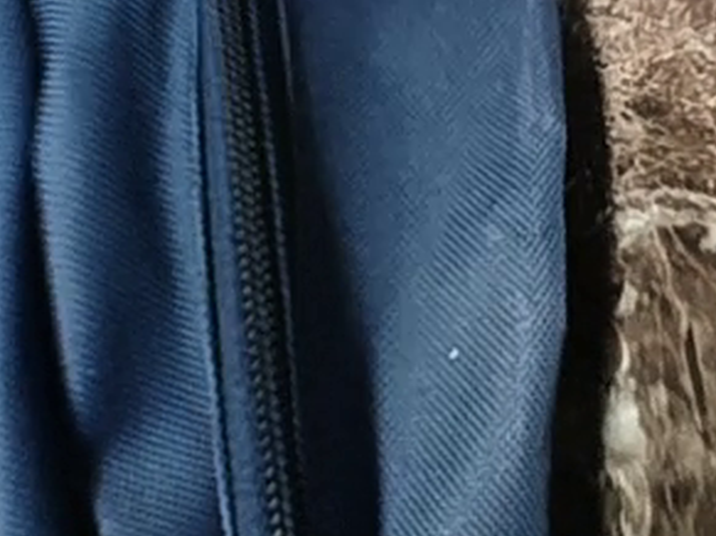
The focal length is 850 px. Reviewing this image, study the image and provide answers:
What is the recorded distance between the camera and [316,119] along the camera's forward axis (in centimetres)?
11.7

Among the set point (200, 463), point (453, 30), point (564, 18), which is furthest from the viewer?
point (564, 18)

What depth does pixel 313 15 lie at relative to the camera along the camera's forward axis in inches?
4.71

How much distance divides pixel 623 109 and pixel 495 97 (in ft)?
0.18

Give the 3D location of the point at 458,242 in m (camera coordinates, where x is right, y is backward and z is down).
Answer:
(0.014, -0.118, -0.004)

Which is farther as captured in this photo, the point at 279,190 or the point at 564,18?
the point at 564,18

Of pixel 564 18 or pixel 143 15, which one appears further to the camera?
pixel 564 18

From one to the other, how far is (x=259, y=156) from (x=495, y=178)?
3.6 centimetres

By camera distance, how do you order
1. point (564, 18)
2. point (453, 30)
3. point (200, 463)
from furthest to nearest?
point (564, 18)
point (453, 30)
point (200, 463)

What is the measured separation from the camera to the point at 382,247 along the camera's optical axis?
0.12m

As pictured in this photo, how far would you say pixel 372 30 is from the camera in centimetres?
12.2

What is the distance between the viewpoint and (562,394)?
168mm

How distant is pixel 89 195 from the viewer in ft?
0.34

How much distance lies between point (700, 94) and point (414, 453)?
0.298 ft

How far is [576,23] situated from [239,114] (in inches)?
4.12

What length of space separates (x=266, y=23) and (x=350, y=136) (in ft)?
0.07

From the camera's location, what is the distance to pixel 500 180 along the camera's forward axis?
0.12 metres

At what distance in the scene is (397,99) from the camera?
0.12 m

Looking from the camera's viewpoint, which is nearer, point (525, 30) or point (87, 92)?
point (87, 92)

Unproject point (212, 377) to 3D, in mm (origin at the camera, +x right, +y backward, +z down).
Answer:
(-18, -102, 14)

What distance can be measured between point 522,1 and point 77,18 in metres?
0.07

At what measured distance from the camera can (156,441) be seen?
0.340 feet

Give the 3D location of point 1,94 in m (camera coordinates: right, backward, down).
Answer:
(-0.049, -0.108, -0.024)
